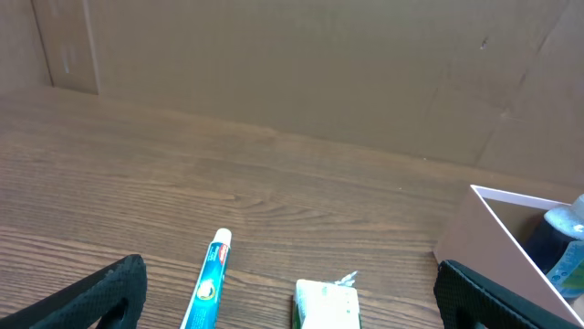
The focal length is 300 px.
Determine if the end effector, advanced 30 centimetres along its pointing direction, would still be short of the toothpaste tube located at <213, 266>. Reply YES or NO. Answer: NO
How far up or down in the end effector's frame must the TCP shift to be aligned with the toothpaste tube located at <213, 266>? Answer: down 13.2 centimetres
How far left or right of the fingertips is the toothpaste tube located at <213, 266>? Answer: left 7.3 centimetres
